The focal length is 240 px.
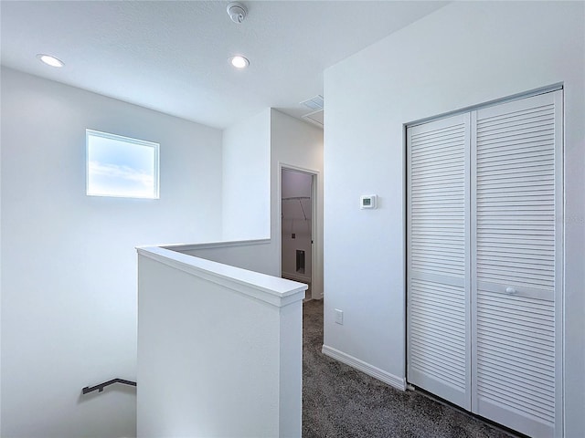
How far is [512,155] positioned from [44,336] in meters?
4.45

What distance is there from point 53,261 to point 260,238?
229 centimetres

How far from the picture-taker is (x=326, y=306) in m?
2.36

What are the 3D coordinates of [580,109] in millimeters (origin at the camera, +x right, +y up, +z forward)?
(1416, 536, 1201)

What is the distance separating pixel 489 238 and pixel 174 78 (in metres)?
3.18

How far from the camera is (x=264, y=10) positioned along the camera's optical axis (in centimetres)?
171

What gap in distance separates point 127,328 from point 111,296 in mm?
494

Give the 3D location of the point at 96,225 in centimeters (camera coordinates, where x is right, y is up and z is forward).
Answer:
(-238, -8, 297)

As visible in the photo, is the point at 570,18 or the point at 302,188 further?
the point at 302,188

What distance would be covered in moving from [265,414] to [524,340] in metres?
1.52

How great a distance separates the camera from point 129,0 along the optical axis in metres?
1.65

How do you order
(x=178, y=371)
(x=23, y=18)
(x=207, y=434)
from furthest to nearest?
(x=23, y=18) → (x=178, y=371) → (x=207, y=434)

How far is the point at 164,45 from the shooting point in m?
2.08

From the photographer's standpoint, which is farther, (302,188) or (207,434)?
(302,188)

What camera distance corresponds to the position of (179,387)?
1484 millimetres

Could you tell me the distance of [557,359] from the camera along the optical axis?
1.30m

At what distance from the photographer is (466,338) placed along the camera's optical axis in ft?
5.26

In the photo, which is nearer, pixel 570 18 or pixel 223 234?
pixel 570 18

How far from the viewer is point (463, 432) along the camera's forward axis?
145 cm

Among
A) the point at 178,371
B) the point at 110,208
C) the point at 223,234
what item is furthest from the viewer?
the point at 223,234

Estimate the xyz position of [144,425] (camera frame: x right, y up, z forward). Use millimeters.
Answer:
(-1238, -1736, 2051)

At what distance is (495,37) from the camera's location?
1454 mm

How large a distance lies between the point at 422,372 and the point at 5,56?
4465mm
